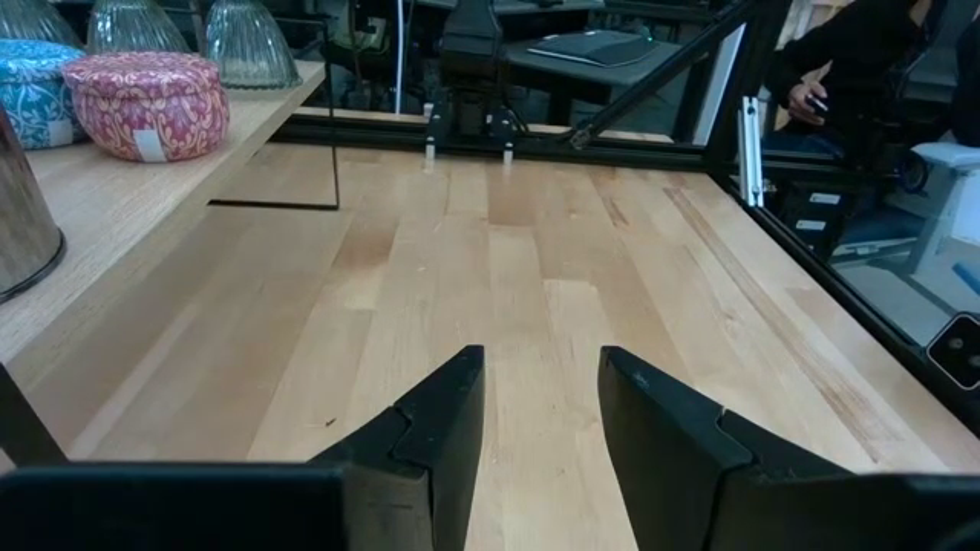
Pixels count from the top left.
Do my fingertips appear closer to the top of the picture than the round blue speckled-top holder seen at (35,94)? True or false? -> False.
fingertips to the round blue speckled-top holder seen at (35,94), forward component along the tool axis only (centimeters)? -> That'd be 14.1 cm.
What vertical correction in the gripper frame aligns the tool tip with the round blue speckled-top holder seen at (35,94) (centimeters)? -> It's 5.9 cm up in the gripper's frame.
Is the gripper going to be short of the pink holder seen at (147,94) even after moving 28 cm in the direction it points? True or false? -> false
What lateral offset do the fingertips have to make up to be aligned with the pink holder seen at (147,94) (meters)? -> It's 0.165 m to the left.
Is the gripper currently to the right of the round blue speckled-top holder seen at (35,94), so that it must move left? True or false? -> true
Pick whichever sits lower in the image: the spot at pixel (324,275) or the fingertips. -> In the image, the fingertips appear lower than the spot at pixel (324,275).
